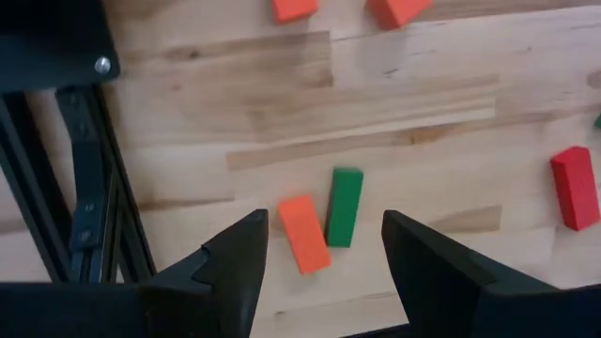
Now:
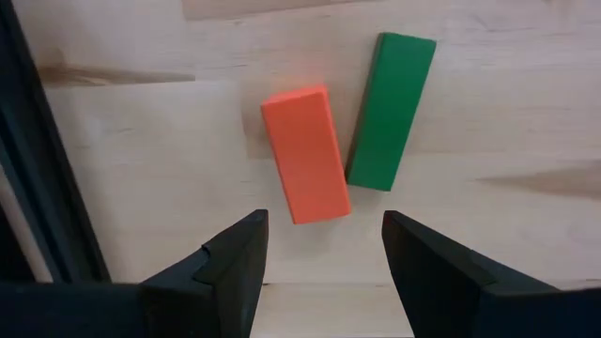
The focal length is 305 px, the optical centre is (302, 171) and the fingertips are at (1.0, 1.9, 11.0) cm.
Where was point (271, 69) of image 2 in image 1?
[279, 190]
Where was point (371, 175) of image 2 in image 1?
[339, 240]
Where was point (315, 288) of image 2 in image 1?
[311, 311]
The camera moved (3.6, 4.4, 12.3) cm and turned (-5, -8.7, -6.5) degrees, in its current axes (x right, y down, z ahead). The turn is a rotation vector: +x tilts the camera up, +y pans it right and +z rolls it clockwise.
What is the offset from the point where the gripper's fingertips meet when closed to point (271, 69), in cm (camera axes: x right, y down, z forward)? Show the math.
In image 1: (279, 190)
Lens distortion: small
Without the rotation = (279, 190) rotated by (5, 8.7, 6.5) degrees = (325, 163)
Disparity in y = 163 - 69 = 94 px
Pixels from centre = 163 - 171 = -8 px
Depth = (focal length * move down - pixels from centre * move ahead) / disparity = (305 * 4.4 - (-8) * 12.3) / 94 = (1342 - (-98.4)) / 94 = 1440.4 / 94 = 15.3 cm
Right of the camera = (x - centre x) * depth / focal length = (271 - 302) * 15.3 / 305 = -1.6 cm
Down from the camera = (y - centre y) * depth / focal length = (69 - 171) * 15.3 / 305 = -5.1 cm
From the fingertips = (right, down, depth) - fingertips = (-1.6, -5.1, 15.3) - (1.0, 1.9, 11.0) = (-2.6, -7.0, 4.3) cm
Between the fingers? no
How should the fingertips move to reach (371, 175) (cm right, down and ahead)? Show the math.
In image 1: (339, 240)
Lens distortion: small
Without the rotation = (339, 240) rotated by (5, 8.7, 6.5) degrees = (379, 220)
Disparity in y = 220 - 175 = 45 px
Pixels from centre = 220 - 171 = 49 px
Depth = (focal length * move down - pixels from centre * move ahead) / disparity = (305 * 4.4 - 49 * 12.3) / 45 = (1342 - 602.7) / 45 = 739.3 / 45 = 16.4 cm
Right of the camera = (x - centre x) * depth / focal length = (371 - 302) * 16.4 / 305 = 3.7 cm
Down from the camera = (y - centre y) * depth / focal length = (175 - 171) * 16.4 / 305 = 0.2 cm
From the fingertips = (right, down, depth) - fingertips = (3.7, 0.2, 16.4) - (1.0, 1.9, 11.0) = (2.7, -1.7, 5.4) cm
Between the fingers? no
